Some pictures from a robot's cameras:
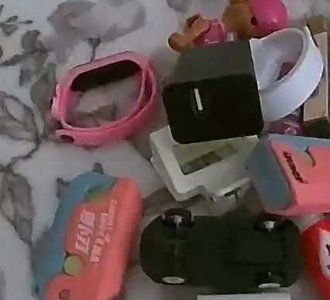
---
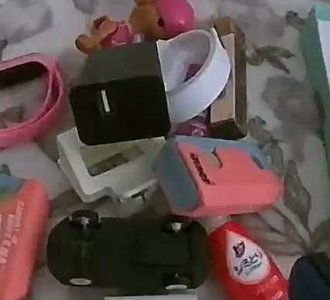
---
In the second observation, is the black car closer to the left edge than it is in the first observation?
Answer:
Yes
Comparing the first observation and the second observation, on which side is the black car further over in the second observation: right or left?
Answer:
Left
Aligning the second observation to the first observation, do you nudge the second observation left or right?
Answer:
Right
